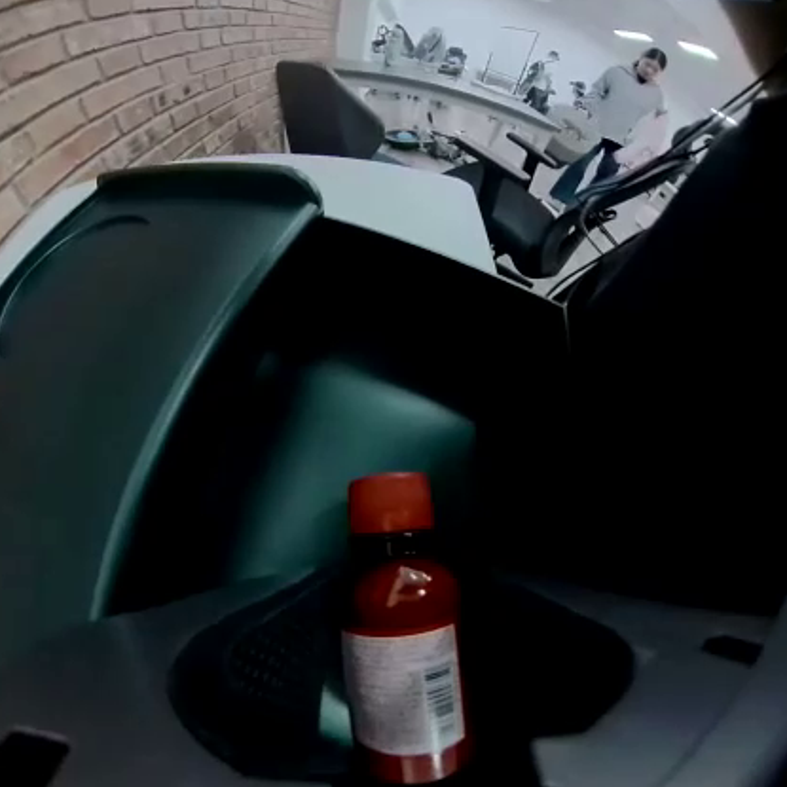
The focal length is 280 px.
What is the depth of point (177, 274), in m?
0.077
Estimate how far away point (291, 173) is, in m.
0.091
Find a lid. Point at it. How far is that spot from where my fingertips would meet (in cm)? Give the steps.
Where the fingertips would meet: pixel (420, 557), depth ≈ 11.0 cm
Lid: pixel (385, 503), depth ≈ 8.4 cm
Forward = object depth − fingertip depth = 8.4 − 11.0 = -2.6 cm
Right of the fingertips ≈ -1.3 cm
Down from the fingertips ≈ -3.0 cm
Straight-line distance = √(forward² + right² + down²) = √((-2.6)² + (-1.3)² + (-3.0)²) = 4.2 cm
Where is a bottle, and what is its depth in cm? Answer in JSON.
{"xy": [402, 626], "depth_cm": 7.1}
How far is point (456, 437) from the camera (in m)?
0.155
